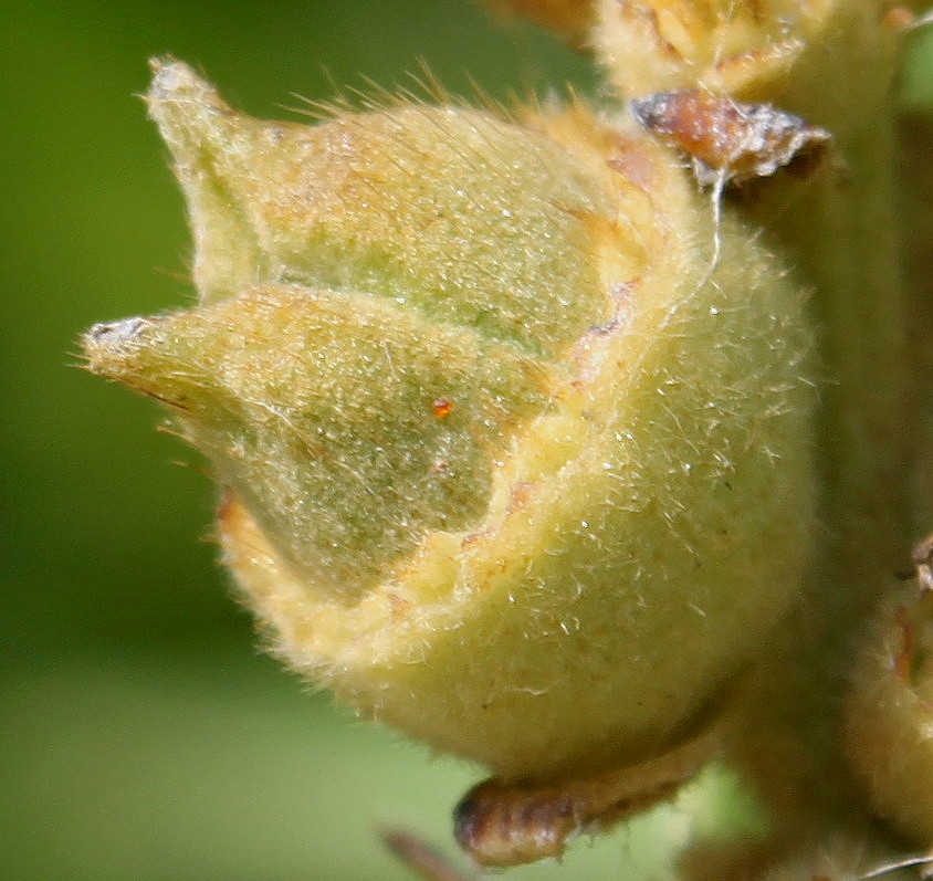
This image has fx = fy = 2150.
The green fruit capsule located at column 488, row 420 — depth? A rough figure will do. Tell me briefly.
Roughly 3 cm.
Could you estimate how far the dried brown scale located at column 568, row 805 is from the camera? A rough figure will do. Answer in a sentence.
It's about 3 cm away.
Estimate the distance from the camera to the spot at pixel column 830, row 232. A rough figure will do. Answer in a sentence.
It's about 3 cm away.
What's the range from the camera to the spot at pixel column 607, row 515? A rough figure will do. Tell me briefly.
Estimated at 3 cm.
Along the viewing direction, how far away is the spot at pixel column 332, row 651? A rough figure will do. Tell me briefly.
Approximately 3 cm.
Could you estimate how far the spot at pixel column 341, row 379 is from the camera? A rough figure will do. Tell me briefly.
3 cm.
